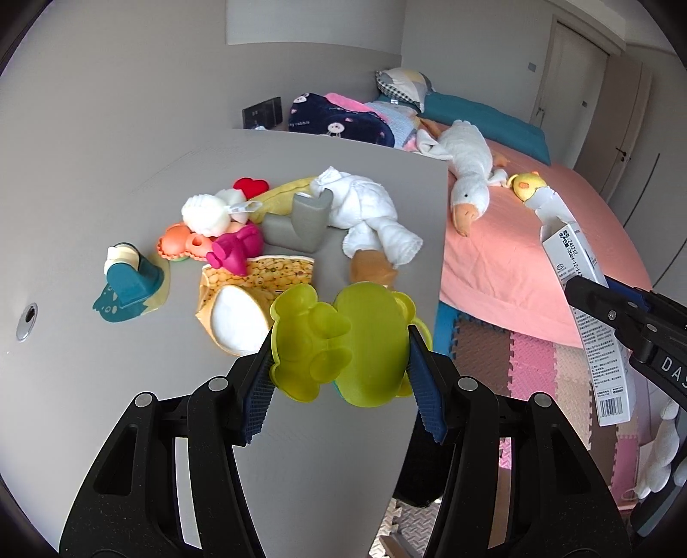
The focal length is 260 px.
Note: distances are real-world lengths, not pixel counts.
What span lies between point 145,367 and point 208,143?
1.606 feet

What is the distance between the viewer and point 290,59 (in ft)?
1.974

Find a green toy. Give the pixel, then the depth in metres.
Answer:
(343, 338), 0.100 metres

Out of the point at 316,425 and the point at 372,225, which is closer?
the point at 316,425

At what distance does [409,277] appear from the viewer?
24.6 centimetres

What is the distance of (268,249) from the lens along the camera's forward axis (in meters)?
0.256

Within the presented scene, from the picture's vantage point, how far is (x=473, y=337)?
1036 millimetres

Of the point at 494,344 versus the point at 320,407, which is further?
the point at 494,344

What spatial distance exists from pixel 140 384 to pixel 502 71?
10.919 ft

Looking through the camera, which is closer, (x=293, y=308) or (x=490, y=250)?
(x=293, y=308)

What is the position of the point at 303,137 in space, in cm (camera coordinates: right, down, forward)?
(-8.2, -27.3, 47.7)

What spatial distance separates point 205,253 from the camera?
22.3cm

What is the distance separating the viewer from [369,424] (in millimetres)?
156

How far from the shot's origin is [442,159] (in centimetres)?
100.0

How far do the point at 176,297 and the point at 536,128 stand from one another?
8.129 feet

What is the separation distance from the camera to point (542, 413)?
5.4cm

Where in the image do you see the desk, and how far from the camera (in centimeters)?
[147, 219], 28.7 centimeters

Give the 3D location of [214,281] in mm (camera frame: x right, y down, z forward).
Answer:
(-111, 7, 209)

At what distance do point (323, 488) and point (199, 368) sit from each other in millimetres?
123
